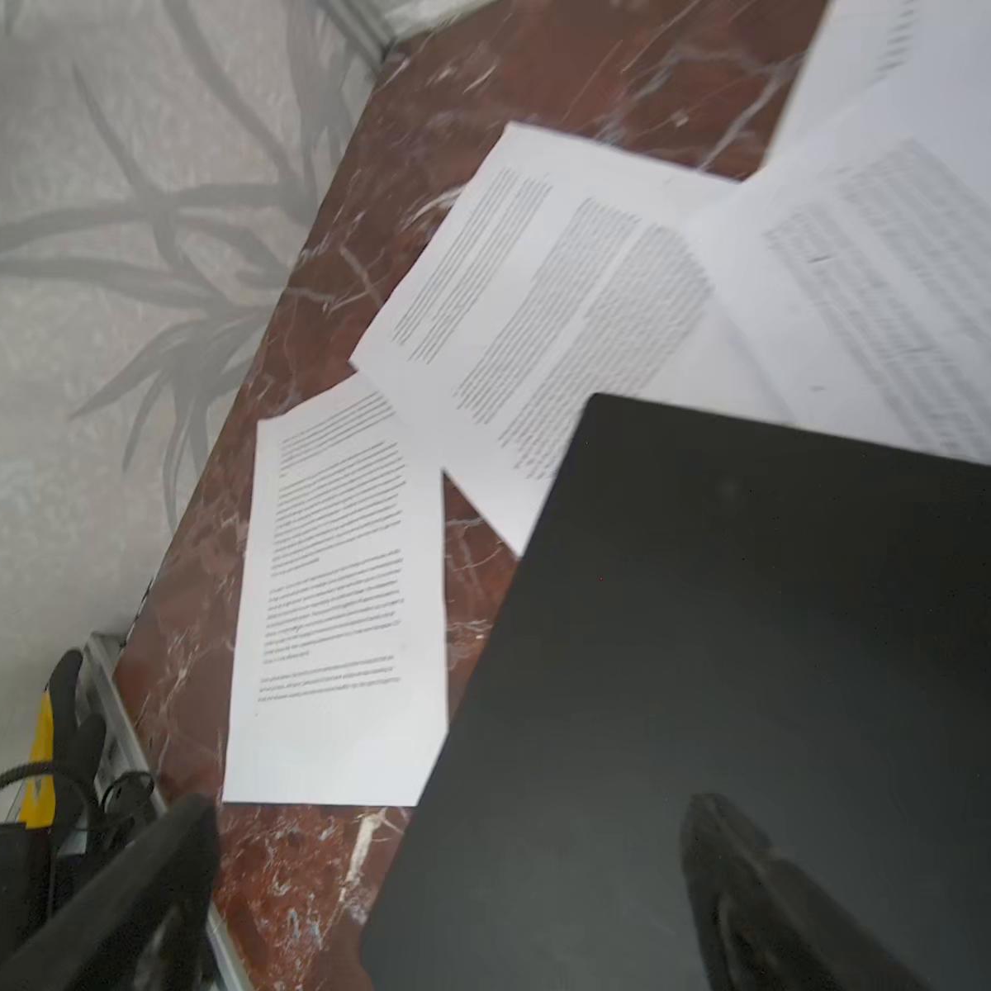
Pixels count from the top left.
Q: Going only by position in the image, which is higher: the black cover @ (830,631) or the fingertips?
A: the black cover @ (830,631)
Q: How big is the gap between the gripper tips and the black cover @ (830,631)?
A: 18.2cm
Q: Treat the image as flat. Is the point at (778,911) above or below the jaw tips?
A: below
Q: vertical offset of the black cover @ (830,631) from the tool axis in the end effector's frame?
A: down 4.5cm
